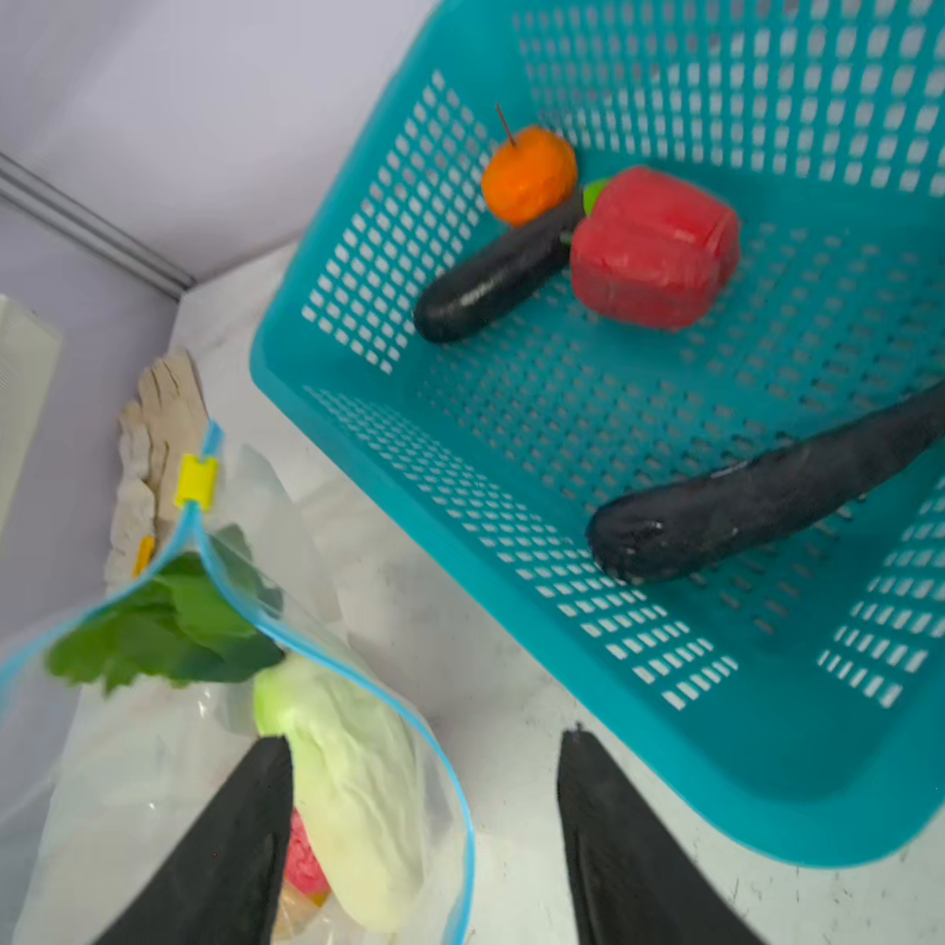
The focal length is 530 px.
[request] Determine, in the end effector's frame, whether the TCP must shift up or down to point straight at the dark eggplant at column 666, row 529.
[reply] down
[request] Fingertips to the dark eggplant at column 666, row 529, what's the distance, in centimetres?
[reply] about 17 centimetres
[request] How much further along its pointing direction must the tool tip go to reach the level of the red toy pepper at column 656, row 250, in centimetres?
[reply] about 20 centimetres
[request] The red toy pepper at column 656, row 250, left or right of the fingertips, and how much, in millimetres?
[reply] right: 114 millimetres
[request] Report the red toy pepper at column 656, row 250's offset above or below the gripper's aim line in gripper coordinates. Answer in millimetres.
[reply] up: 57 millimetres
